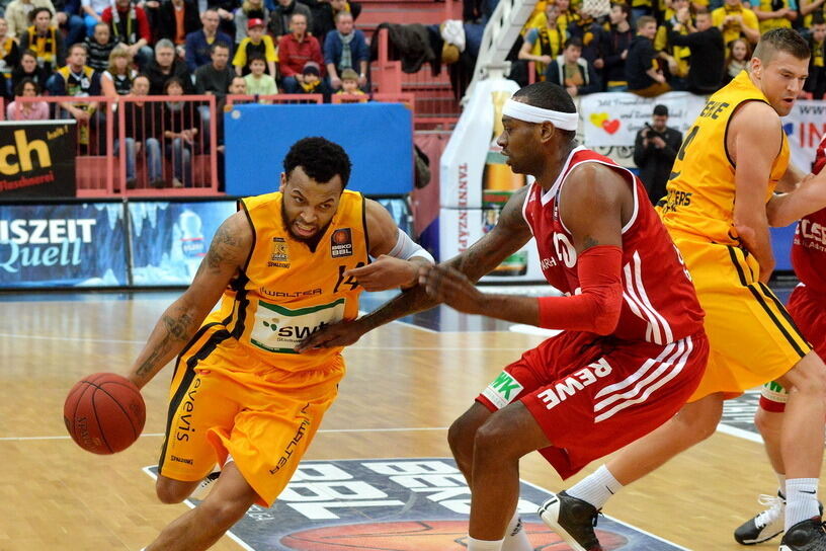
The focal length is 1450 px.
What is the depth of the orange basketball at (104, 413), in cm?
501.6
